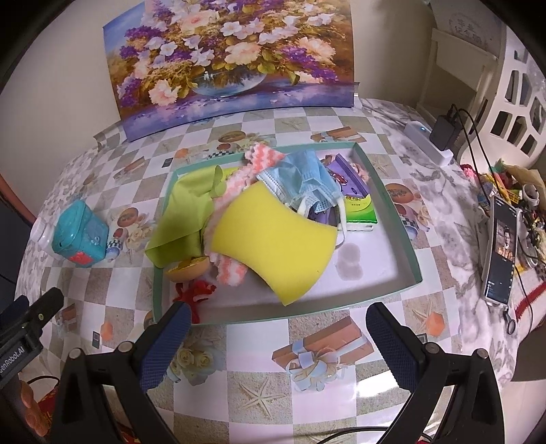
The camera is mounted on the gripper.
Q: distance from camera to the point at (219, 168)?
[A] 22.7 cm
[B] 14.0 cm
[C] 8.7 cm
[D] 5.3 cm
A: [A]
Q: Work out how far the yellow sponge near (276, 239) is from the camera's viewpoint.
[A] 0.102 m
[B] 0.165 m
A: [B]
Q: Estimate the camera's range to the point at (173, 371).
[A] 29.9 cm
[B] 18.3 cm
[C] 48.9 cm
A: [B]
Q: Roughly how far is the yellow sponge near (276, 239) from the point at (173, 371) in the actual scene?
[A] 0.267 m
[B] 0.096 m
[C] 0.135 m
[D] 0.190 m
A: [D]
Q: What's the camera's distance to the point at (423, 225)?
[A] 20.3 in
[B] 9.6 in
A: [B]
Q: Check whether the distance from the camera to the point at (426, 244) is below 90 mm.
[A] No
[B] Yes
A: [A]
